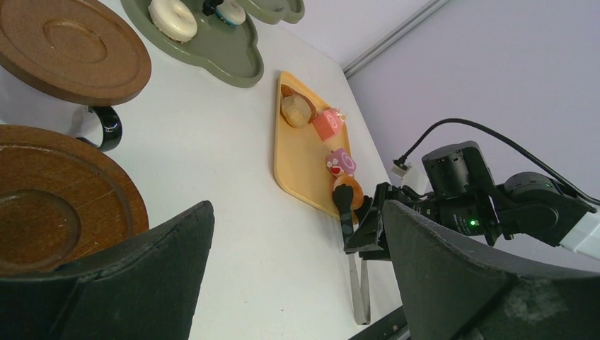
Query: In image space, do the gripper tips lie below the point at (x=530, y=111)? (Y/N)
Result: Y.
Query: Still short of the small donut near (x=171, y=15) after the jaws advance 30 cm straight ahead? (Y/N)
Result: Y.
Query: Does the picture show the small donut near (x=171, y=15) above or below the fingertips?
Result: Above.
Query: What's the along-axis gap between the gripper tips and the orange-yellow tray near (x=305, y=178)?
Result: 25.4 cm.
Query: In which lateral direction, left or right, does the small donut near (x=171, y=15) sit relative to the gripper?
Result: Left.
